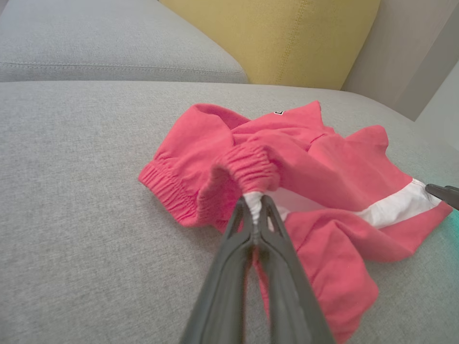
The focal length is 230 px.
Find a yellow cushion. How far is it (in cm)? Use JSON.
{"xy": [293, 39], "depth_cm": 57.2}
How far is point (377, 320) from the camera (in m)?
0.161
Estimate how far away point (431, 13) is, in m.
0.566
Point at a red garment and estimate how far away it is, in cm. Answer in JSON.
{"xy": [240, 160], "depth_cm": 10.5}
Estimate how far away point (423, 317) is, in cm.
17.7
